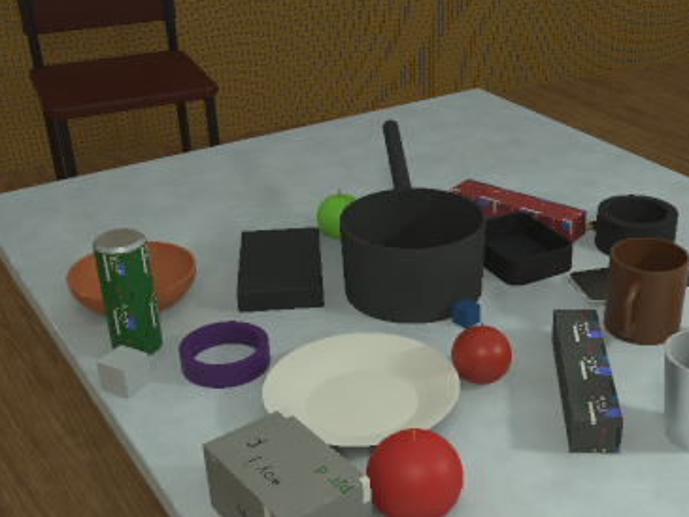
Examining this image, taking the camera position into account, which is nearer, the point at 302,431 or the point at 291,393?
the point at 302,431

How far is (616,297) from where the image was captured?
3.407 feet

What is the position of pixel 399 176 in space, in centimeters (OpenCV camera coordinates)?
(6.9, -10.3, 123.0)

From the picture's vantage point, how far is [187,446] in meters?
0.928

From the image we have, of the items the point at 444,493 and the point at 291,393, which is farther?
the point at 291,393

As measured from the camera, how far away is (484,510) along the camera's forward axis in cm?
82.6

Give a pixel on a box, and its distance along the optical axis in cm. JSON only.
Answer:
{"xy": [586, 383], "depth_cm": 91.6}

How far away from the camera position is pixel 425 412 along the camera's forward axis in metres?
0.939

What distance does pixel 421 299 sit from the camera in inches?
42.82

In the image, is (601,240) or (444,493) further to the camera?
(601,240)

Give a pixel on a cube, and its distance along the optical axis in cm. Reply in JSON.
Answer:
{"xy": [125, 372], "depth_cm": 98.8}

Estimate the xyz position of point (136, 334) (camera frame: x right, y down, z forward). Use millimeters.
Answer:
(-217, 81, 1048)

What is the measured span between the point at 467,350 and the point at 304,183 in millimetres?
577

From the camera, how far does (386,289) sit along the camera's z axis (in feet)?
3.578

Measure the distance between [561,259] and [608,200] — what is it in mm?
138

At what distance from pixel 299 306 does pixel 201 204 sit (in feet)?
1.123

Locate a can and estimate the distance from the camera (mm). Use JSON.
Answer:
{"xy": [127, 289], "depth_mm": 1023}

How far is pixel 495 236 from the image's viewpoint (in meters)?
1.275

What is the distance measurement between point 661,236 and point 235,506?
0.667m

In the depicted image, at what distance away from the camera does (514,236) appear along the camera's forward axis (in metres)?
1.282
